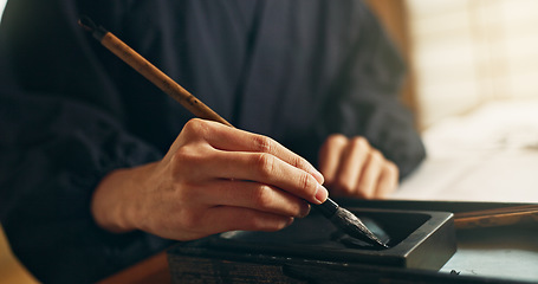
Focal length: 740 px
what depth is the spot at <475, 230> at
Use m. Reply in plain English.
Roughly 0.515 m from the viewpoint.
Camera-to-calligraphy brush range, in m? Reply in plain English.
Looks like 0.498 m.
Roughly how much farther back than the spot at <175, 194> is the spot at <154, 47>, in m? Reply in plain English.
Around 0.210 m, I think.
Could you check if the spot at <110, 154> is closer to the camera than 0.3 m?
No.
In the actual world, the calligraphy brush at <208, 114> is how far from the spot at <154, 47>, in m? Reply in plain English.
About 0.232 m.
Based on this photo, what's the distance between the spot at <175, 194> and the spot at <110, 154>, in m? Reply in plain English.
Approximately 0.169 m.
